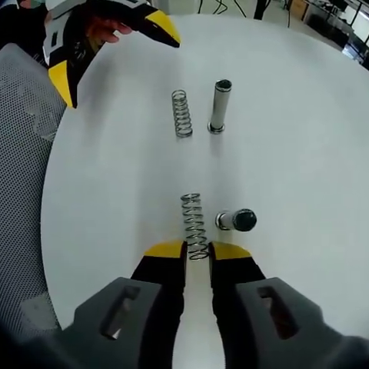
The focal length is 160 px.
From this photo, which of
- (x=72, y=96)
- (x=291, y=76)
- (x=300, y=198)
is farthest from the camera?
(x=291, y=76)

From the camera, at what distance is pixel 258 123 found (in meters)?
0.151

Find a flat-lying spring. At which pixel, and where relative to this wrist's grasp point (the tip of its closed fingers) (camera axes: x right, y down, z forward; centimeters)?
[192, 218], offset (-0.3, -2.9, -0.1)

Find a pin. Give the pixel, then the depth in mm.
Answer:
[235, 220], 66 mm

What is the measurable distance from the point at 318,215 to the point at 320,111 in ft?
0.511

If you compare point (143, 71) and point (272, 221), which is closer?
point (272, 221)

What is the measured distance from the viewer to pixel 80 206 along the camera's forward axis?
134 millimetres

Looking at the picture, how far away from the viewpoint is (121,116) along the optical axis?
16.2 cm

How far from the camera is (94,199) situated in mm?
136

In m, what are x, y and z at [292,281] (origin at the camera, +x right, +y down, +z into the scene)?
(0.096, 0.089, 0.104)

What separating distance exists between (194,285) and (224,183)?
8.8 cm

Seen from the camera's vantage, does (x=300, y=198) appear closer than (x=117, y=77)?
Yes

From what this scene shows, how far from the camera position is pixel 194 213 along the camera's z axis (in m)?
0.128

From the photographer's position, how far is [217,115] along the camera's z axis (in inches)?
4.76

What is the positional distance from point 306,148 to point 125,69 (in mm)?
270

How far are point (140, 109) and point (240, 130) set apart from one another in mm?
110

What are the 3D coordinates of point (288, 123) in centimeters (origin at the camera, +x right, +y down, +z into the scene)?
(12.0, -7.0, 15.1)

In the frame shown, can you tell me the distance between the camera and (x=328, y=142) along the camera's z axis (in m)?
0.142

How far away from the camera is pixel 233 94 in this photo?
0.164m
